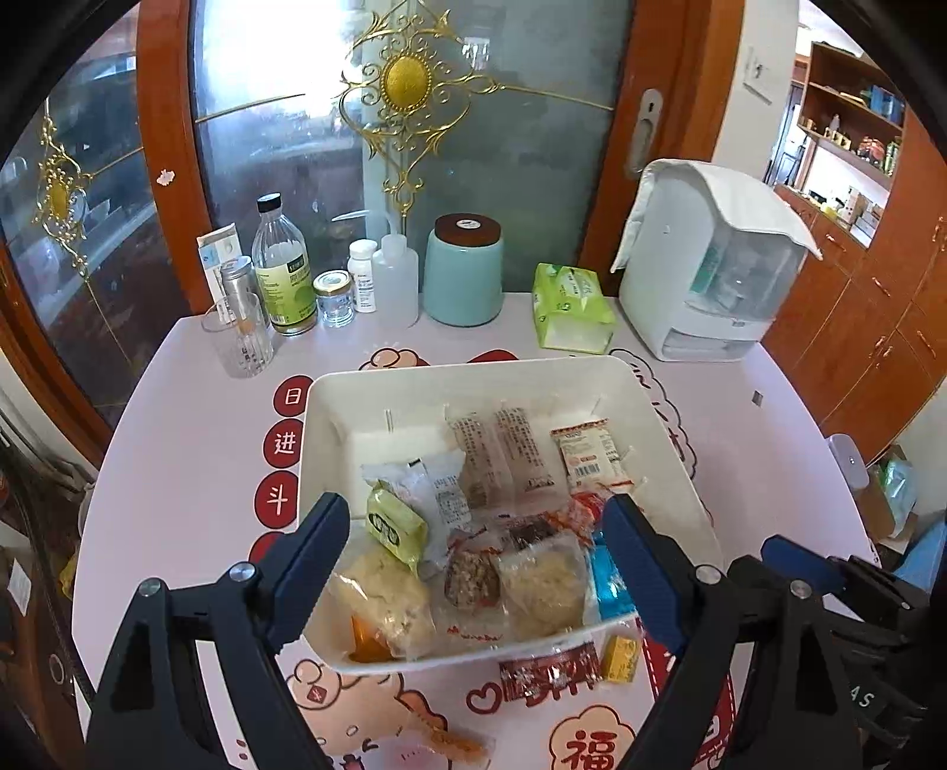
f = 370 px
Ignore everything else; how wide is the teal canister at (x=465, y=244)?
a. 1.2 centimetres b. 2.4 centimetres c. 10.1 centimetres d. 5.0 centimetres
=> c
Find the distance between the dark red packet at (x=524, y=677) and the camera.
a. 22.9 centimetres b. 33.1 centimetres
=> a
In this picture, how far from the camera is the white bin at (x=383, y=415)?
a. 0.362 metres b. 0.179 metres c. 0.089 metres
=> a
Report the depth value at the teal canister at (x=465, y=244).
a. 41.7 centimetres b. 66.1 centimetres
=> a
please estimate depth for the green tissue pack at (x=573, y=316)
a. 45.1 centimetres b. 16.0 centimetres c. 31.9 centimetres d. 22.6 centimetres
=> a
